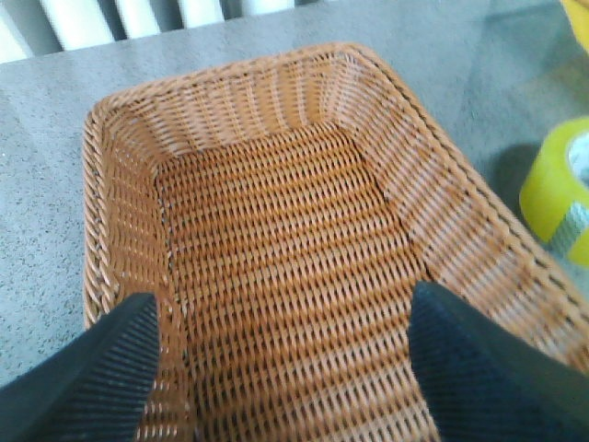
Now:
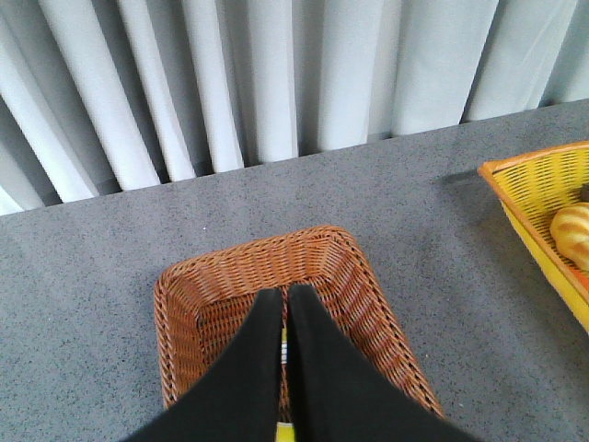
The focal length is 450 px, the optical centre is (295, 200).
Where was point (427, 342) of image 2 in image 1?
hidden
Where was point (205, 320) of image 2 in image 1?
[167, 176]
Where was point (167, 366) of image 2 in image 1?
[94, 208]
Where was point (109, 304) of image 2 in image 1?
[34, 167]
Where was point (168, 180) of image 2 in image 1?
[124, 37]
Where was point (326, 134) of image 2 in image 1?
out of view
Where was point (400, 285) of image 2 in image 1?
hidden
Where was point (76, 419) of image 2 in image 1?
out of view
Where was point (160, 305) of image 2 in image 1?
[91, 137]
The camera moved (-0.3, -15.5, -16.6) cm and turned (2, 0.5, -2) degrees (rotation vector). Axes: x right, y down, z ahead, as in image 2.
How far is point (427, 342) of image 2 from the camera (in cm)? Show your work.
Same point in image 1: hidden, so can't triangulate
Depth ≈ 53.2 cm
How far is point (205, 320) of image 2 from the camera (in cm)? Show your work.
Same point in image 1: (167, 176)
Lens distortion: small
Corrected for the turn = (167, 176) rotated by (-2, -0.5, 2) degrees = (164, 187)
Shift in y = 187 - 320 = -133 px
Pixels from centre = 187 - 200 = -13 px
Depth = (focal length × move down - pixels from centre × move ahead) / shift = (450 × (-15.5) - (-13) × (-16.6)) / (-133) = (-6975 - 215.8) / (-133) = -7190.8 / (-133) = 54.1 cm
